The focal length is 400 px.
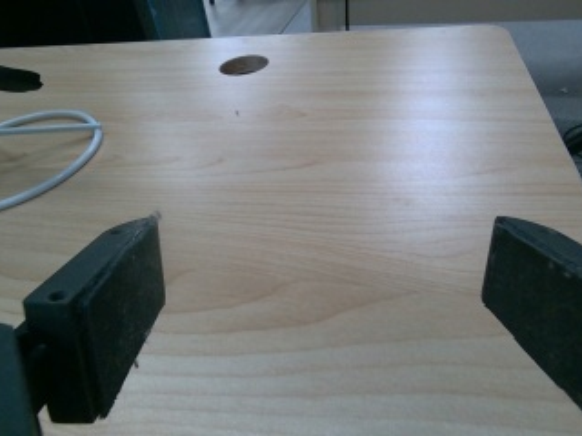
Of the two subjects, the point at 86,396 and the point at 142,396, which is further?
the point at 142,396

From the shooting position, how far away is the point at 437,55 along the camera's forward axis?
0.36 metres

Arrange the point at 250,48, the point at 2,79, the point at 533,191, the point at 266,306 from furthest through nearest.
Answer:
the point at 250,48, the point at 2,79, the point at 533,191, the point at 266,306

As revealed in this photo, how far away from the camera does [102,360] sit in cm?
7.0

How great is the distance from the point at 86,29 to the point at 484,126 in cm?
145.2

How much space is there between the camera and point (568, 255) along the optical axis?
0.249ft

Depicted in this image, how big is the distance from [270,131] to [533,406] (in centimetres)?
22.4

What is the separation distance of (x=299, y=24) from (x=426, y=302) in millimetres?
2624

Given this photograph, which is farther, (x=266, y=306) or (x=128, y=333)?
(x=266, y=306)

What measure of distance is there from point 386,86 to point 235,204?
0.569 feet

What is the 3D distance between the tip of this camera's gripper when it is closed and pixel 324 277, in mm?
79

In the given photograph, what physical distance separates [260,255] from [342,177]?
76mm

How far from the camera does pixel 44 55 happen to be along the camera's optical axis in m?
0.50

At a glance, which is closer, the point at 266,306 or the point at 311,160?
the point at 266,306

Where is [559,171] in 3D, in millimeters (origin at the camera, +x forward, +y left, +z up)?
(225, -154, 27)

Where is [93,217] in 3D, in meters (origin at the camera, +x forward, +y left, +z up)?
(0.241, 0.121, 0.001)

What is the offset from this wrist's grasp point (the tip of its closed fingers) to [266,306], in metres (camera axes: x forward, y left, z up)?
(0.068, 0.020, -0.032)

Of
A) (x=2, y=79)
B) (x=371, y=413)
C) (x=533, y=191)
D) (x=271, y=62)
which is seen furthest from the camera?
(x=271, y=62)

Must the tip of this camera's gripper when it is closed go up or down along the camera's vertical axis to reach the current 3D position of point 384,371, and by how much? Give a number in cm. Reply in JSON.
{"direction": "down", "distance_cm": 5.1}

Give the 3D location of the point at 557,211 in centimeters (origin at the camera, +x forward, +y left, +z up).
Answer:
(20.3, -13.8, 0.3)

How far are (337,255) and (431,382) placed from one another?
2.84 inches

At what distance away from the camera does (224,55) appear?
42.0 cm

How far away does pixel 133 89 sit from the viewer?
37.9cm

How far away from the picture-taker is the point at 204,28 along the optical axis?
2.00 meters

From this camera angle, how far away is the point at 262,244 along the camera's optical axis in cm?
20.8

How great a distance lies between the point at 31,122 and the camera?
350 millimetres

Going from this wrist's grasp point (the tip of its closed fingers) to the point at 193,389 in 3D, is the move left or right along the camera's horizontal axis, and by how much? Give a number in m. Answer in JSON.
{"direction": "left", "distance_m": 0.047}
